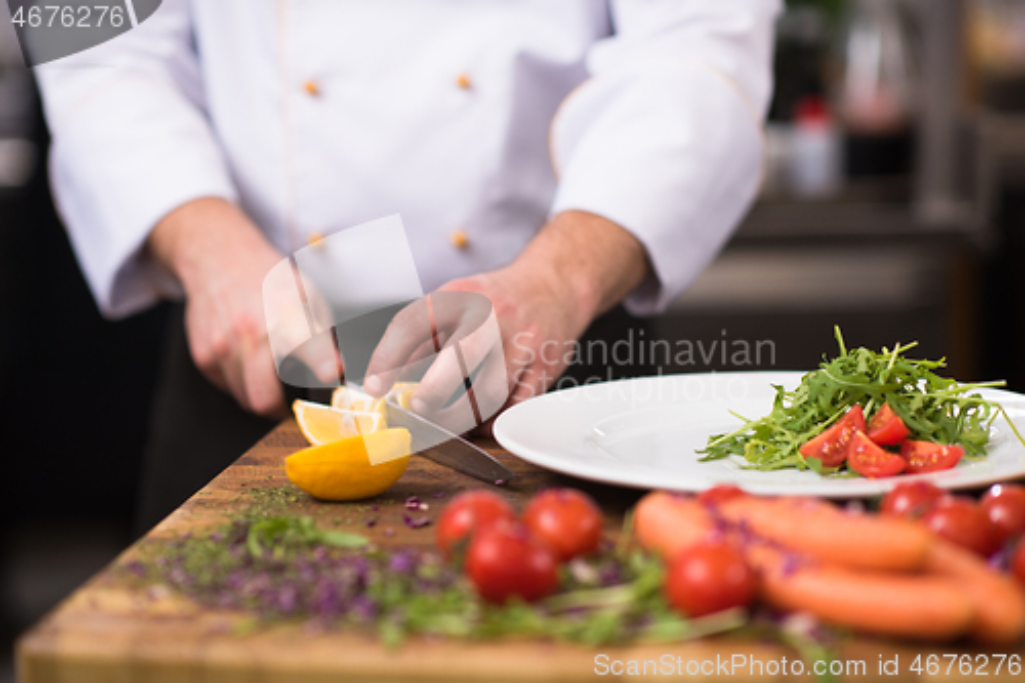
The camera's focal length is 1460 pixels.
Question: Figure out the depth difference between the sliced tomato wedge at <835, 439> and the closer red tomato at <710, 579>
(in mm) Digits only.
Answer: 198

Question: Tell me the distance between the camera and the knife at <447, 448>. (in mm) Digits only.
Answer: 826

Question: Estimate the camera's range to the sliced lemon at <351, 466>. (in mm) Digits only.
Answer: 762

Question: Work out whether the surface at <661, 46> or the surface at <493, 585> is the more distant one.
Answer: surface at <661, 46>

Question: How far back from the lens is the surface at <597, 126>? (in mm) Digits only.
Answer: 1062

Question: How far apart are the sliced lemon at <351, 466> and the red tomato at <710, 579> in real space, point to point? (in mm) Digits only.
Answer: 241

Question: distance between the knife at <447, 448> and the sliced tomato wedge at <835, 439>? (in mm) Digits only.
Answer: 215

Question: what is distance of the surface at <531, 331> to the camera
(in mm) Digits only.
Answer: 929

